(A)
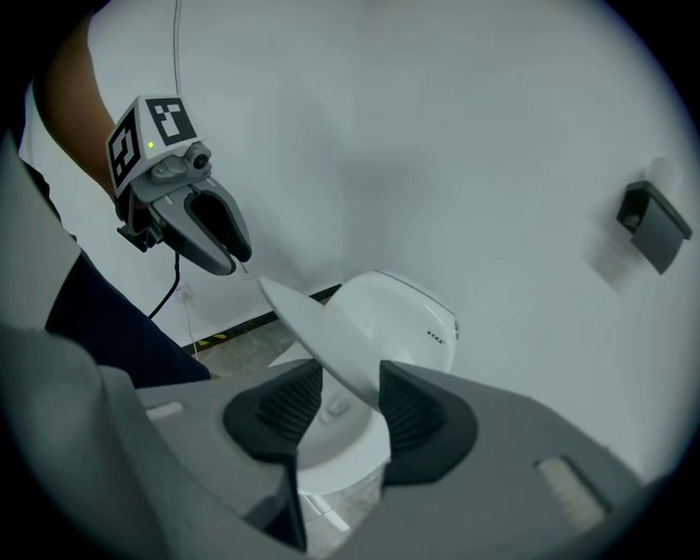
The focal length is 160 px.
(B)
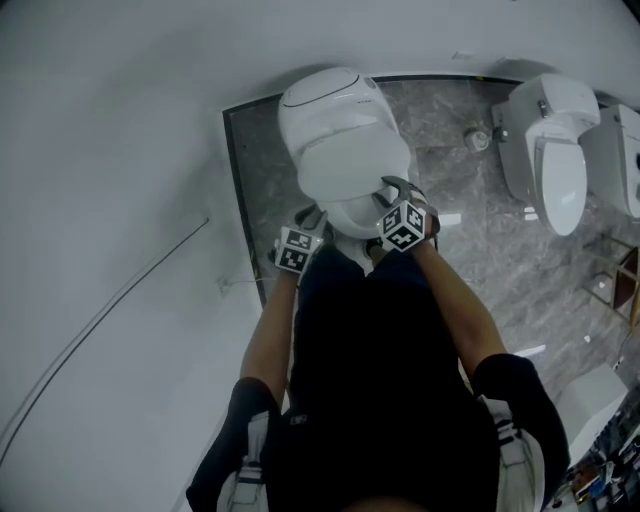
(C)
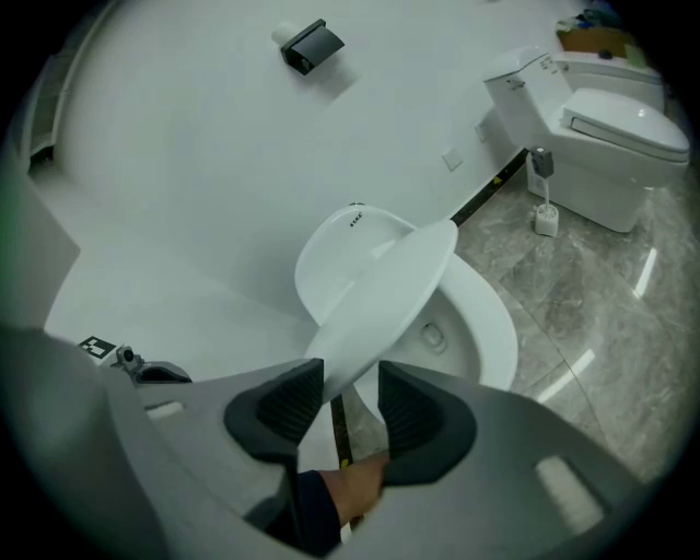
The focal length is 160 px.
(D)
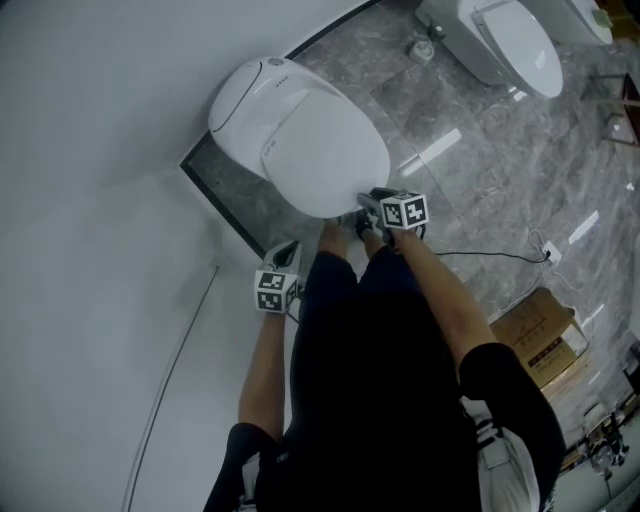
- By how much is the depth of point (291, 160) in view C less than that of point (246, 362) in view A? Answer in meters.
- 0.237 metres
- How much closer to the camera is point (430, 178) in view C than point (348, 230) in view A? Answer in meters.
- 0.325 metres
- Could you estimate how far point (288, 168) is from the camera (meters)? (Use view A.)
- 0.635 metres
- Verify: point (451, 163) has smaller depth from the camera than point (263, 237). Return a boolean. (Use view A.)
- true
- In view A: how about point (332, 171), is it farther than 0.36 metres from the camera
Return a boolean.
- true
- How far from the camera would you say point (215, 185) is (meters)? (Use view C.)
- 0.521 metres
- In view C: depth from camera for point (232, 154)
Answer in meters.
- 0.468 metres
